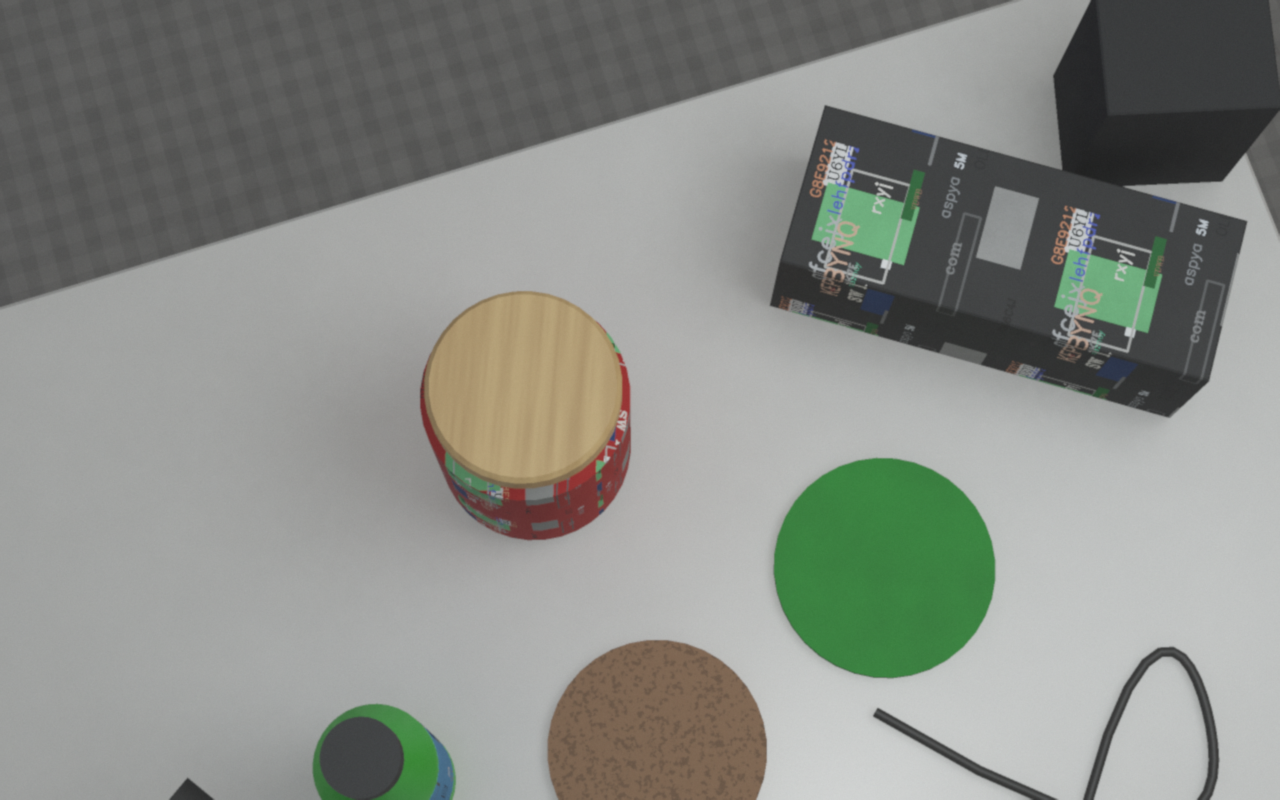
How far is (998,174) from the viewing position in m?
0.956

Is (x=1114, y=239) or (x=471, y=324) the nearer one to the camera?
(x=471, y=324)

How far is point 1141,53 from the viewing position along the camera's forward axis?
0.941 m

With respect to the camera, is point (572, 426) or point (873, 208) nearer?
point (572, 426)

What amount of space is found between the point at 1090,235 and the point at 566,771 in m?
0.321

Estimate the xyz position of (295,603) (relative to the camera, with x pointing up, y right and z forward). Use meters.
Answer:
(-0.090, -0.152, 0.986)

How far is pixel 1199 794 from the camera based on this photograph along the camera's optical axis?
0.969 meters

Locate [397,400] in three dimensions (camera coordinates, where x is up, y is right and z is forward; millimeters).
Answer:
(0, -109, 1007)

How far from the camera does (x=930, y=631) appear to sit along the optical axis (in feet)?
3.216

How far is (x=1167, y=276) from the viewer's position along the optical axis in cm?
94.6

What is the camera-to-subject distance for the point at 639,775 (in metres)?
0.966

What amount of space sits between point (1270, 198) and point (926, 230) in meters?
1.055

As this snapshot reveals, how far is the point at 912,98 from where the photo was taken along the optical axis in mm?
1040

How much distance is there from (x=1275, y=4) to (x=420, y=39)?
74.7 centimetres

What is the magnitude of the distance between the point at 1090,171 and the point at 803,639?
247 millimetres

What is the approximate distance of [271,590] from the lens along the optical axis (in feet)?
3.240

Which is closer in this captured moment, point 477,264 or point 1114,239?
point 1114,239
